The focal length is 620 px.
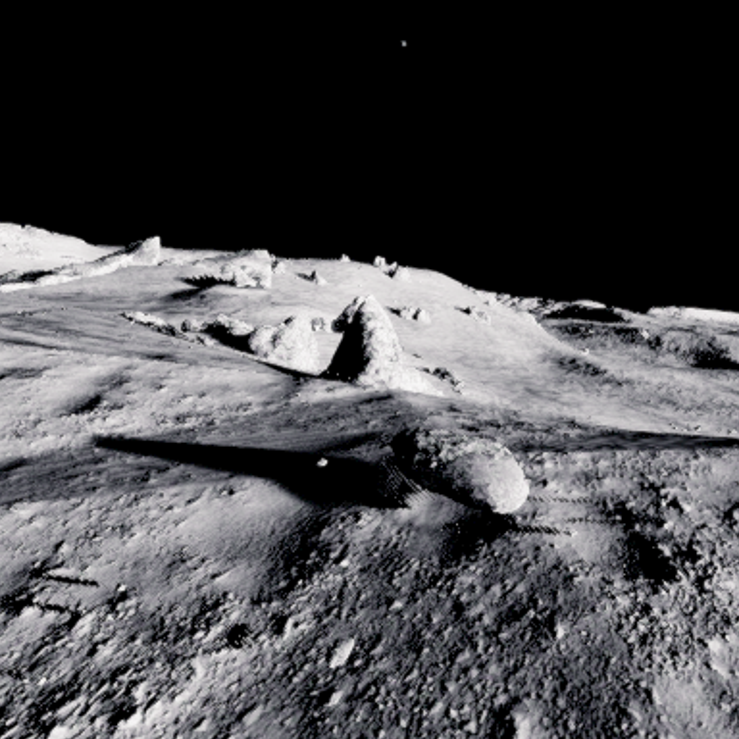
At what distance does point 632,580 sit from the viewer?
11.4ft

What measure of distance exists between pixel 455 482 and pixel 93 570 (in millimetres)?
2231

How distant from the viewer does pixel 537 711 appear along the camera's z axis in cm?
277

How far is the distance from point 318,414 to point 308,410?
32 cm

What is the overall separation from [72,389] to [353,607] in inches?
197

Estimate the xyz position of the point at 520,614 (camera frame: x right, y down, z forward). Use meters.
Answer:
(0.82, 1.28, 3.33)

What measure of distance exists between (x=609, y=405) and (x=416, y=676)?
7569cm

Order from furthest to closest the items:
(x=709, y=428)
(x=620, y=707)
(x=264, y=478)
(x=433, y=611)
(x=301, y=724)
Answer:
1. (x=709, y=428)
2. (x=264, y=478)
3. (x=433, y=611)
4. (x=301, y=724)
5. (x=620, y=707)

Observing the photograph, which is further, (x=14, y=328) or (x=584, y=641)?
(x=14, y=328)

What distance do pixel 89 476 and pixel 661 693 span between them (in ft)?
14.3

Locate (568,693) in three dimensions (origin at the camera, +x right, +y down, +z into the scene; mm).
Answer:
(903, 1431, 2821)

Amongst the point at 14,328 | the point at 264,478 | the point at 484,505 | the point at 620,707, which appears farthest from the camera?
the point at 14,328

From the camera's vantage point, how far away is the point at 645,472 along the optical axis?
16.0 feet

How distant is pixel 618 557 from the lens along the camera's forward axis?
3700 mm

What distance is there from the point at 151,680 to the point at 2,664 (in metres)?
0.76

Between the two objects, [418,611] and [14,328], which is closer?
[418,611]

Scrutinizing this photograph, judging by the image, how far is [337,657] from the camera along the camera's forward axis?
2.93 metres

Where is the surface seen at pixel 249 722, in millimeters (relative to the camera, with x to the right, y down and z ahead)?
(-515, 1579, 3043)

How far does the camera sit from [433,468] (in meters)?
4.19

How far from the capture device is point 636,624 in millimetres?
3122

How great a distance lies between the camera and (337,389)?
28.2 feet

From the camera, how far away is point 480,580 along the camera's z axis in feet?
12.0
